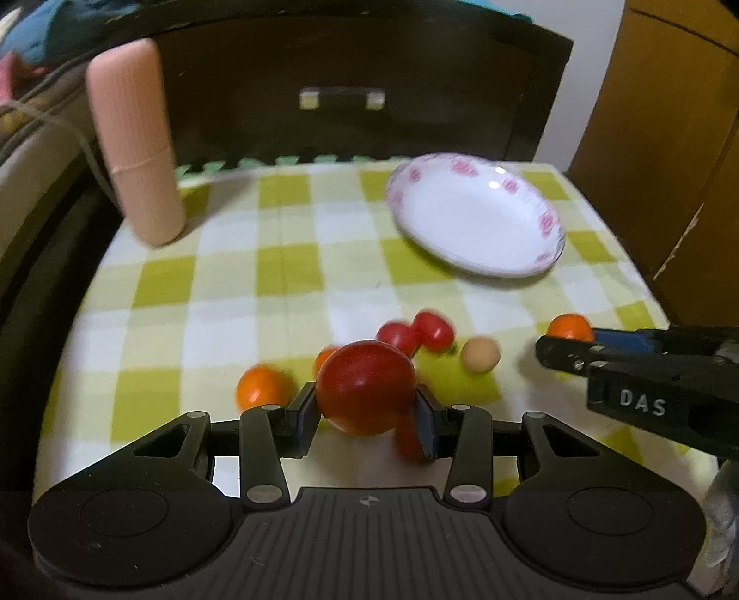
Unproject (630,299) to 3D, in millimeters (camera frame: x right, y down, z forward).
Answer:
(285, -4, 300)

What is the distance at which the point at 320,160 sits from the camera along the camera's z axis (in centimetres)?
38.8

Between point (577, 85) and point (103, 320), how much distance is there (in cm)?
107.2

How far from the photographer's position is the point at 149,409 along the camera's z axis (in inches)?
7.51

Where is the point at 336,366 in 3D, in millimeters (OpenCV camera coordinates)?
(-12, 25, 129)

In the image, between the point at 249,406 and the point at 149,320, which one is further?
the point at 149,320

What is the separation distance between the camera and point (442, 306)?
276 mm

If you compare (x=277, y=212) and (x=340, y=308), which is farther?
(x=277, y=212)

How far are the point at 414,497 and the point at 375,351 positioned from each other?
0.08m

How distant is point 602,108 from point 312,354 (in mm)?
986

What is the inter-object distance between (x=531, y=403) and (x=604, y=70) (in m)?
0.96

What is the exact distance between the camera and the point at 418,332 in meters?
0.24

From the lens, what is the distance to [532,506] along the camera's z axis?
0.05 meters

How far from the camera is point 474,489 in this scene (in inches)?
2.38

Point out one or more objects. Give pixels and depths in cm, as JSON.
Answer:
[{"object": "large red tomato", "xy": [365, 387], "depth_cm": 12.4}, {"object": "pale brown round fruit", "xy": [481, 354], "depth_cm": 22.8}, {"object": "checked tablecloth", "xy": [221, 296], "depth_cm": 25.7}]

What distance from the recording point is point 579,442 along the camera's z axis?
7.3cm

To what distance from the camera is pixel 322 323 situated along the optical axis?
0.832ft
